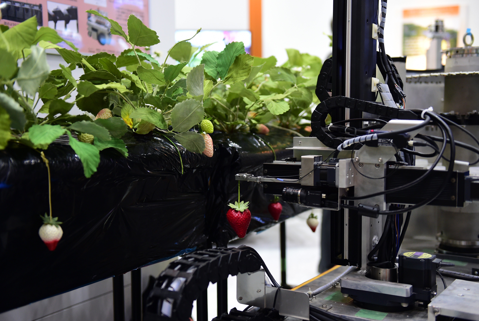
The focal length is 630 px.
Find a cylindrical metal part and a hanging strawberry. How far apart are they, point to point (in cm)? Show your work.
Cylindrical metal part: at (383, 274), depth ≈ 100.5 cm
Hanging strawberry: at (50, 221), depth ≈ 84.8 cm
Difference in the image plane ≈ 49.6 cm
Depth difference = 100.5 - 84.8 = 15.7 cm
Distance = √(difference in the image plane² + depth difference²) = √(49.6² + 15.7²) = 52.0 cm
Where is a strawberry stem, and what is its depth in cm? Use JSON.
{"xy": [49, 182], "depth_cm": 84.4}
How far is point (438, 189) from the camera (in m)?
0.879
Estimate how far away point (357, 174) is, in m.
0.958
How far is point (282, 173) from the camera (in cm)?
101.5
